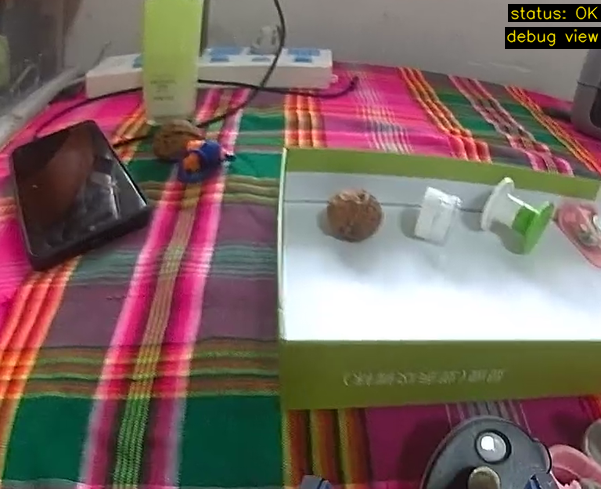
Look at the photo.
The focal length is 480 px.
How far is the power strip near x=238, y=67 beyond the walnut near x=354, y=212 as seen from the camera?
0.213 metres.
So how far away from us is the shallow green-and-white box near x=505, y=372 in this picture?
0.158 metres or so.
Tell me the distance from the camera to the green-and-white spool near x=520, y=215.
It's 0.246 metres away.
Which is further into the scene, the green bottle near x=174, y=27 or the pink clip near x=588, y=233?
The green bottle is deeper.
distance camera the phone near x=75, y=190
Depth: 0.279 metres.
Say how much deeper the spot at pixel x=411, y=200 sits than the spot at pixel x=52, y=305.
0.066 metres more distance.
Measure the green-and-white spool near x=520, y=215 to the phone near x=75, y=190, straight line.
I get 0.263 metres.
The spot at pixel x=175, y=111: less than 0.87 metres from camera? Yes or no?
yes
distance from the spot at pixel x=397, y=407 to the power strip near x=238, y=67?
That's roughly 0.382 metres.
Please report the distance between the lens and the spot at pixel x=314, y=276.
It's roughly 0.229 metres from the lens.
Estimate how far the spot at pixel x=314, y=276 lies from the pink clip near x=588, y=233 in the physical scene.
About 0.171 metres apart.
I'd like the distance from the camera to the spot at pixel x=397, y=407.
The spot at pixel x=397, y=407 sits about 0.170 metres away.
